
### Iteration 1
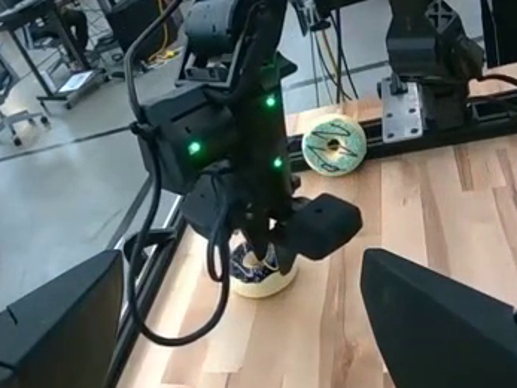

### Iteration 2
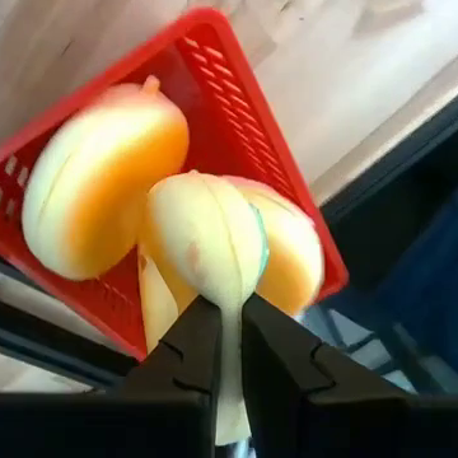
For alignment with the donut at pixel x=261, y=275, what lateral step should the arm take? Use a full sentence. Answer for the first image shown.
The side-to-side move that centers the gripper on the donut at pixel x=261, y=275 is 5.4cm to the right.
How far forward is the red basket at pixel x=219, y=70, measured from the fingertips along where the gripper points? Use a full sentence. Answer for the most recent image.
In the gripper's forward direction, the gap from the tips to the red basket at pixel x=219, y=70 measures 6.9cm.
